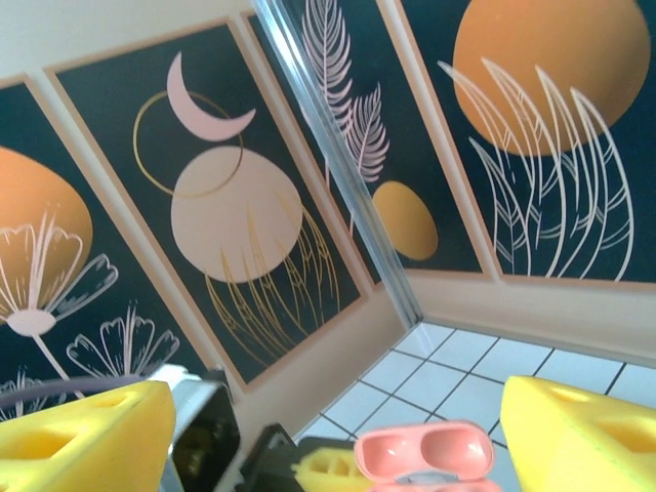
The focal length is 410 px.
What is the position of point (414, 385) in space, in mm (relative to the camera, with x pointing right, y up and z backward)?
(155, -242, -721)

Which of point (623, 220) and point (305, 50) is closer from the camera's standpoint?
point (623, 220)

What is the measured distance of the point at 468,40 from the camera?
1.749ft

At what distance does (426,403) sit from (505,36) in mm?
548

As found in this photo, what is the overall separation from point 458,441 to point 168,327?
2.070 feet

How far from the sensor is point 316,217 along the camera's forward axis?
33.45 inches

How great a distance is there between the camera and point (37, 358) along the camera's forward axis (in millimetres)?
601

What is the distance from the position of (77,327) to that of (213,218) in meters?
0.279

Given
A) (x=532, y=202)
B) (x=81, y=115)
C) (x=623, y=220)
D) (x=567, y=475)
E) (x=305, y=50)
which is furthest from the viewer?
(x=305, y=50)

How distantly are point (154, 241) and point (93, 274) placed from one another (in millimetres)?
105

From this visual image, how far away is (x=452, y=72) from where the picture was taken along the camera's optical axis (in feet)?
1.885

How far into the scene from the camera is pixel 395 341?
2.909ft

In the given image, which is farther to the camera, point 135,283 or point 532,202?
point 135,283

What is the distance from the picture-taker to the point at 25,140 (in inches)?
23.32

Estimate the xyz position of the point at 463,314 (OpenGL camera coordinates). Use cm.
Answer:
(28.1, -13.2, -83.4)

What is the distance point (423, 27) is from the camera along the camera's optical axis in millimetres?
574

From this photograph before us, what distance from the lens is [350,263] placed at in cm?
89.1
